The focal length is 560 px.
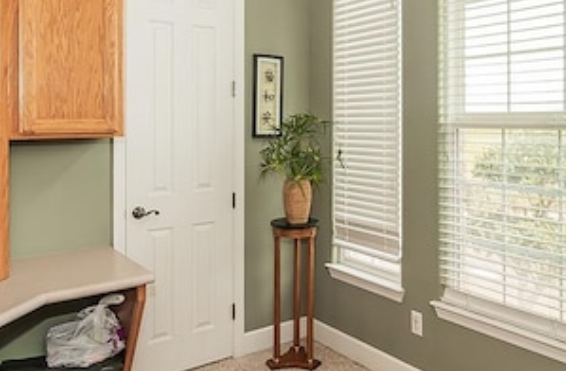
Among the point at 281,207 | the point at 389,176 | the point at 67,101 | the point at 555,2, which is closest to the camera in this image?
the point at 555,2

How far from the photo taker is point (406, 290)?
3.04m

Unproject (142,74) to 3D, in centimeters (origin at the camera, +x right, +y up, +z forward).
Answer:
(-74, 61, 310)

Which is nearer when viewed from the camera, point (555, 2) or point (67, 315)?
point (555, 2)

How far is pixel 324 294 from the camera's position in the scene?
370 centimetres

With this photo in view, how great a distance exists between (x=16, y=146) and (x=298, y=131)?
1499 millimetres

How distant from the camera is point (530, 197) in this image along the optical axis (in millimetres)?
2336

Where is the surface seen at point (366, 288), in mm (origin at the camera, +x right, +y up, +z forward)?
(501, -592, 3327)

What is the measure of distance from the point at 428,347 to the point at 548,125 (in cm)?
132

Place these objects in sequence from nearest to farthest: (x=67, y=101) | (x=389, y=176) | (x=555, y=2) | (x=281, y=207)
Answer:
(x=555, y=2) < (x=67, y=101) < (x=389, y=176) < (x=281, y=207)

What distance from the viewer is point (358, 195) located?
11.0 ft

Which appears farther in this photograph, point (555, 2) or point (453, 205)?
point (453, 205)

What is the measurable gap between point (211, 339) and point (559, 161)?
2.23m

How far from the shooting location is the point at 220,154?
3416 mm

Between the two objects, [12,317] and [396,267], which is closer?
[12,317]

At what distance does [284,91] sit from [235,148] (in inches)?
20.0

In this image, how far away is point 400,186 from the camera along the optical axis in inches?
120

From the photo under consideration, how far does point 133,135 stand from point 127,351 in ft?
3.56

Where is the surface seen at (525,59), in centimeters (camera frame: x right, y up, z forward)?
(105, 54, 229)

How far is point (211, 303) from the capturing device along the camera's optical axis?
3.47 m

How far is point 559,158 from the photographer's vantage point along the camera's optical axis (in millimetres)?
2206

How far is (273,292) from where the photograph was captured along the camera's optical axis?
3.67m

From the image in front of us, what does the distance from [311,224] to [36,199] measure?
1.44 metres
